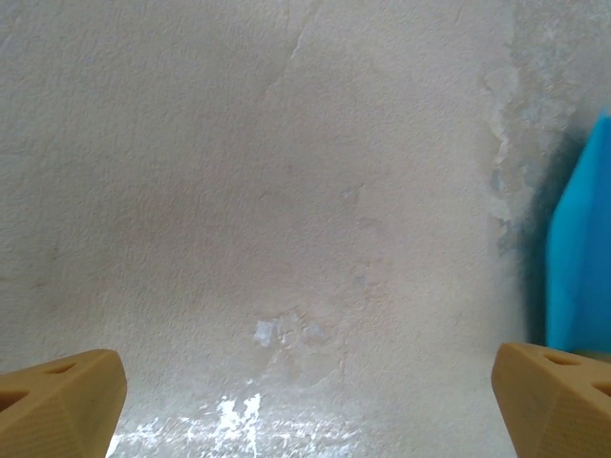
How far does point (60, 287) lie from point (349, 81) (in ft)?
0.409

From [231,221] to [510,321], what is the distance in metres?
0.153

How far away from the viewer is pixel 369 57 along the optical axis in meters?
0.151

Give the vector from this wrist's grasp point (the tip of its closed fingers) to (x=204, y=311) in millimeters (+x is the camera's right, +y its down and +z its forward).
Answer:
(-34, -5, 34)

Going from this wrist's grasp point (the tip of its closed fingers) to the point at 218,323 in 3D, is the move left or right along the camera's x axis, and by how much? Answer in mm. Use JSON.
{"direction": "left", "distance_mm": 30}

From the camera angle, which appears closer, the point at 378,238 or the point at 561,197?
the point at 378,238

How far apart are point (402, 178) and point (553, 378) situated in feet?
0.330

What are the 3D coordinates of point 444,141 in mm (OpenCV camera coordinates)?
(65, -39, 168)

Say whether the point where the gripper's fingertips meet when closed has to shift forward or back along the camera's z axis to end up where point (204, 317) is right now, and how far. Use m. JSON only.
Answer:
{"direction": "forward", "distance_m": 0.034}

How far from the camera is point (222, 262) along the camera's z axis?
5.11 inches

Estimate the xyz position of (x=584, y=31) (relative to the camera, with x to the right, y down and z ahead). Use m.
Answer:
(0.158, -0.109, 0.206)

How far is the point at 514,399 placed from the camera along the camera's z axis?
0.282ft

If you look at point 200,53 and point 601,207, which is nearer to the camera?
point 200,53

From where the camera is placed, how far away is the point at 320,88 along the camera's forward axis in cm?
14.3

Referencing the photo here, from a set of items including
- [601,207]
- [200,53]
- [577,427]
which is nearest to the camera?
[577,427]

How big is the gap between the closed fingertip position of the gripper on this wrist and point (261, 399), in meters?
0.055

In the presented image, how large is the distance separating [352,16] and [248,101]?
5.8 centimetres

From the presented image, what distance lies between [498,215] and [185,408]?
164 millimetres

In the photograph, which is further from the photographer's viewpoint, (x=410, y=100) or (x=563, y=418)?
(x=410, y=100)

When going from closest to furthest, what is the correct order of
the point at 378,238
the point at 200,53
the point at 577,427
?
the point at 577,427 → the point at 200,53 → the point at 378,238

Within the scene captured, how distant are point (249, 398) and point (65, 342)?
0.064 meters

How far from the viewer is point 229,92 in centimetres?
12.9

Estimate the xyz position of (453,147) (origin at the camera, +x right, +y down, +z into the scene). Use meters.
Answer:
(0.070, -0.036, 0.171)

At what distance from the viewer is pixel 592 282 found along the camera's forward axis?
0.184 m

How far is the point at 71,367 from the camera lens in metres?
0.081

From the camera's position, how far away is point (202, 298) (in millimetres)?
128

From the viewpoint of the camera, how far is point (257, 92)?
0.436 feet
